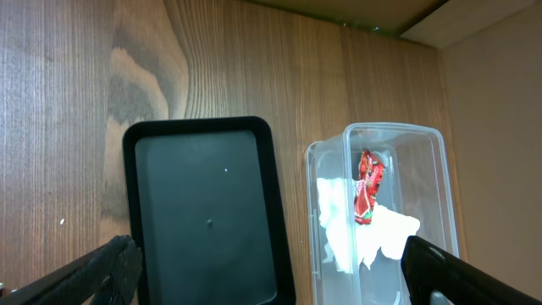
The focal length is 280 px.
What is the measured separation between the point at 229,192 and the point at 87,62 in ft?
0.814

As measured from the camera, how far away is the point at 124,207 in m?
0.337

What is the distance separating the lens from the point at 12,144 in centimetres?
30.6

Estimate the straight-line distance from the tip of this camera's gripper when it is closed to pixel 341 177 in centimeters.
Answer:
29.8

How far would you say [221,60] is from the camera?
41.5cm

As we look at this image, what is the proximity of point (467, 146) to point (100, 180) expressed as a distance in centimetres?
64.5

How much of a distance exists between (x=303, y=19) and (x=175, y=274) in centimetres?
45.1

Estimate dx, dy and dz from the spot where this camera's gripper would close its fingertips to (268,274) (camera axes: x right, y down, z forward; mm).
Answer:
(-4, 140, 295)

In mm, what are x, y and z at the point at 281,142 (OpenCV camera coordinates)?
(16, -16, 432)

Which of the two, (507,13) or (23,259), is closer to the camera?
(23,259)

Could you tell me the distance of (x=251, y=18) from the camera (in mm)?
445

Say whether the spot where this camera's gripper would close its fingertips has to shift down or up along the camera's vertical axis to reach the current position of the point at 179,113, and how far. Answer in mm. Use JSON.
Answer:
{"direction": "up", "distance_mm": 87}

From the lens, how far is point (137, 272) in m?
0.095

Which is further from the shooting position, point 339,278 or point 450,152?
point 450,152

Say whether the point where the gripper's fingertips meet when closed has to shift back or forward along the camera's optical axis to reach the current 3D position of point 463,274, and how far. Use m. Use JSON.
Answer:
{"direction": "back", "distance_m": 0.029}

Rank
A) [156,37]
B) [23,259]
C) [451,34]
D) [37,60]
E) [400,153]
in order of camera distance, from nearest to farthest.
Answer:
[23,259], [37,60], [156,37], [400,153], [451,34]

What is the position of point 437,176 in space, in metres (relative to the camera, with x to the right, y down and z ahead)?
(0.268, 0.039, 0.440)

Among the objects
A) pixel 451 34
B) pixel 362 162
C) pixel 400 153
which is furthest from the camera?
pixel 451 34

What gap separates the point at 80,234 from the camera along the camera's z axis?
31.6 centimetres

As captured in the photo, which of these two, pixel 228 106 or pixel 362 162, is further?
pixel 362 162

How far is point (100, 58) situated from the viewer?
0.353 m

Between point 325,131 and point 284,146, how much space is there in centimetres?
8.4

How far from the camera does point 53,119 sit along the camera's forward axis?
0.324 meters

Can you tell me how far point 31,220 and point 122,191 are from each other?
0.094 m

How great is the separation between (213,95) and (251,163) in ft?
0.377

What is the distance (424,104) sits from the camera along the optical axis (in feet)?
1.864

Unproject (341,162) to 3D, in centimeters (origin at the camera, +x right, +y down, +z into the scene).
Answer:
(9.4, 1.3, 36.8)
